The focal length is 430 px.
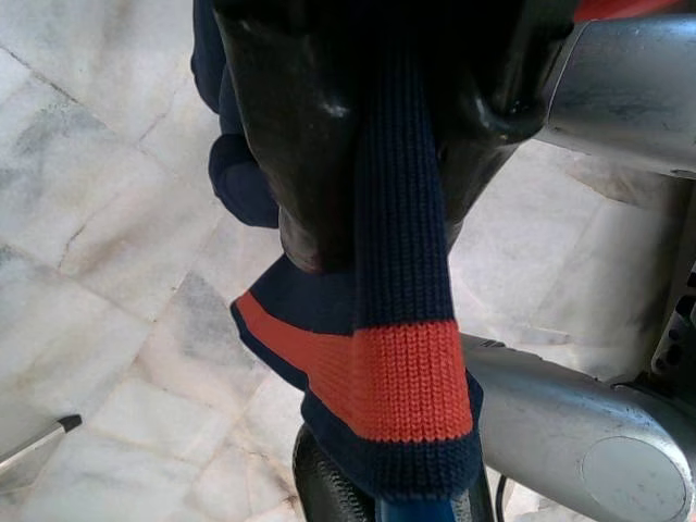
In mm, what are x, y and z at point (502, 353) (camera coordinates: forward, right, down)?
(328, 119, 65)

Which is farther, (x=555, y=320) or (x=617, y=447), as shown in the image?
(x=555, y=320)

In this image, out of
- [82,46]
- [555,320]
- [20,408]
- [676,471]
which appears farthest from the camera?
[555,320]

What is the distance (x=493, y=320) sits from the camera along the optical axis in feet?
3.262

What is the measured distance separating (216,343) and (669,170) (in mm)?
812

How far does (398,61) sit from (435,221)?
2.2 centimetres

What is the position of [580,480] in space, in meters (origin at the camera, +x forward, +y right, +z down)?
(0.261, 0.142, 0.129)

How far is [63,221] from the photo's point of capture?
30.18 inches

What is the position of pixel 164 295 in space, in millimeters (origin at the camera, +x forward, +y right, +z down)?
(848, -351, 55)

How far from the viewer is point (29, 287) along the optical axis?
78.3 centimetres

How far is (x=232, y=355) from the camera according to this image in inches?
35.90

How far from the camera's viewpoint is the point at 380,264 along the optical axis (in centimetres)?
5.8

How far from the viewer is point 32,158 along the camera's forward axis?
732mm

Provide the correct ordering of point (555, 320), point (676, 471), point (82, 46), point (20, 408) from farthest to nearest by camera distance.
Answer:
point (555, 320) → point (20, 408) → point (82, 46) → point (676, 471)

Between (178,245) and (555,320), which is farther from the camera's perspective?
(555,320)

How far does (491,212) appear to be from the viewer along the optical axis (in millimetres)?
916

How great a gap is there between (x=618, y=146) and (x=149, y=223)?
75.0 centimetres

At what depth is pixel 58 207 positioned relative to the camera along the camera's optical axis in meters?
0.759

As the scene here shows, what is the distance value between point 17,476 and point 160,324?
0.427 meters

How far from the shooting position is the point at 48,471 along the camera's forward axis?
0.885 metres

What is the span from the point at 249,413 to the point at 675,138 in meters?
0.901

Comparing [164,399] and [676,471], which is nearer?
[676,471]

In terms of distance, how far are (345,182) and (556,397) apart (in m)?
0.268
